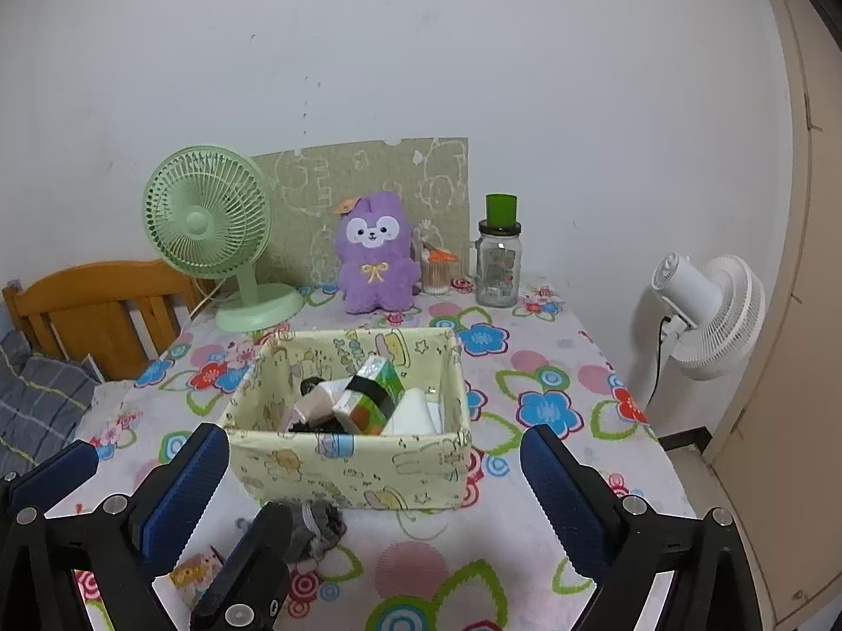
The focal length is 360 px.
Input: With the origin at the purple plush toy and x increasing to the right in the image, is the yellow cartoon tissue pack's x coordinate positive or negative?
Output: negative
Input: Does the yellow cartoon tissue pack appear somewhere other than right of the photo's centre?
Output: yes
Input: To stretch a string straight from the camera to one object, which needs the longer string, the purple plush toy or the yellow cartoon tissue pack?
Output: the purple plush toy
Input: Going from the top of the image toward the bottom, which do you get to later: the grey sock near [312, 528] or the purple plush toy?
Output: the grey sock
